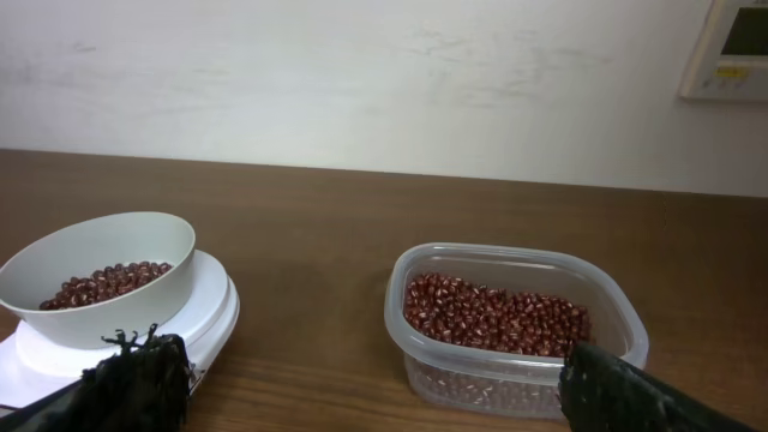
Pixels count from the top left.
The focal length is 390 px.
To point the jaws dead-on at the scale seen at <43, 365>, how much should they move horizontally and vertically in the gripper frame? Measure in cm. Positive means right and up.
[-22.2, -12.4]

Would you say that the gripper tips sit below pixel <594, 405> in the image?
no

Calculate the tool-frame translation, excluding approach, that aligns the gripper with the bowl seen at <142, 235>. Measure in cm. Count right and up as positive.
[-20.3, -8.0]

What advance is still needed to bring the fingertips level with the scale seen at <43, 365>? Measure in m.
0.116

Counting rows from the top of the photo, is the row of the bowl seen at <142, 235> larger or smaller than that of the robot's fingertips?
smaller

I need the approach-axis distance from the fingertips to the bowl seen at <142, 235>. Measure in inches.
8.6

